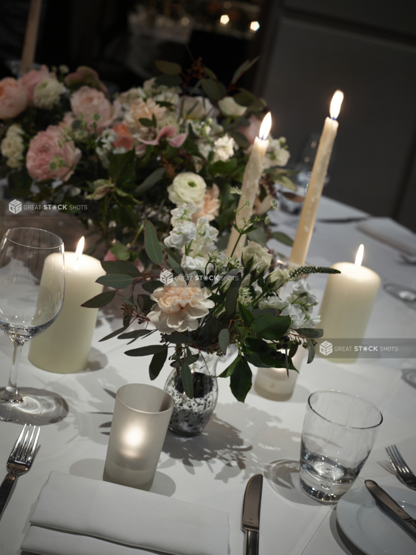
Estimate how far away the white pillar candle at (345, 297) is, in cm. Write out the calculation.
Endpoints: (363, 244), (333, 337)
Real size: about 19.2 cm
Size in pixels = sqrt((363 - 333)^2 + (337 - 244)^2) = 98 px
Focal length: about 510 px
Distance from the camera = focal length * real size / size in pixels = 510 * 19.2 / 98 = 99.9 cm
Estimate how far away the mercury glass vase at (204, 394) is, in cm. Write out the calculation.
Endpoints: (200, 352), (199, 434)
Real size: about 10.9 cm
Size in pixels = sqrt((200 - 199)^2 + (434 - 352)^2) = 82 px
Distance from the camera = focal length * real size / size in pixels = 510 * 10.9 / 82 = 67.8 cm
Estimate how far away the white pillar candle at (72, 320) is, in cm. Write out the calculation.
Endpoints: (90, 256), (51, 372)
Real size: about 18.5 cm
Size in pixels = sqrt((90 - 51)^2 + (372 - 256)^2) = 122 px
Distance from the camera = focal length * real size / size in pixels = 510 * 18.5 / 122 = 77.3 cm
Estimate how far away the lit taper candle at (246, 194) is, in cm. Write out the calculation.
Endpoints: (267, 113), (233, 255)
Real size: about 21.8 cm
Size in pixels = sqrt((267 - 233)^2 + (255 - 113)^2) = 146 px
Distance from the camera = focal length * real size / size in pixels = 510 * 21.8 / 146 = 76.2 cm
